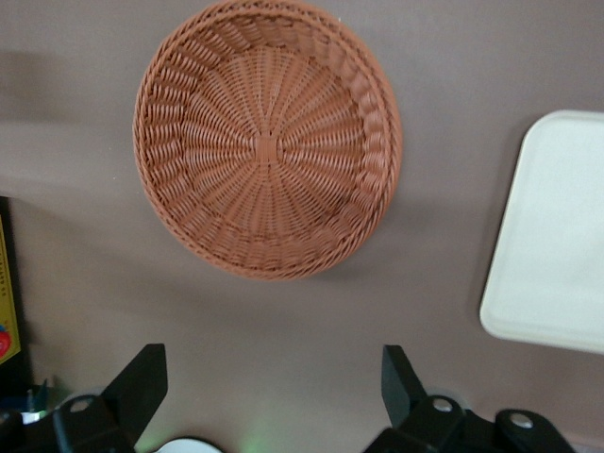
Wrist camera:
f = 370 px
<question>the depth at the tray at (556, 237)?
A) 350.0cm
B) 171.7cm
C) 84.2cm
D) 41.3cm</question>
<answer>D) 41.3cm</answer>
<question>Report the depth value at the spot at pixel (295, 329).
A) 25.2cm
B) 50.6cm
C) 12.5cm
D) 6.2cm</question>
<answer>B) 50.6cm</answer>
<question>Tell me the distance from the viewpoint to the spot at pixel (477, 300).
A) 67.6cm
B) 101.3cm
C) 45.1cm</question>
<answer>C) 45.1cm</answer>
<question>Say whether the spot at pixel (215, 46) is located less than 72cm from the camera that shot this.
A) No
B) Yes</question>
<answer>B) Yes</answer>
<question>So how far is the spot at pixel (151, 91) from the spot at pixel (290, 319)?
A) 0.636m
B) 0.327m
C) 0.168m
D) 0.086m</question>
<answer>B) 0.327m</answer>
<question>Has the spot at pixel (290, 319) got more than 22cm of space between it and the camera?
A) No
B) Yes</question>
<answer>B) Yes</answer>
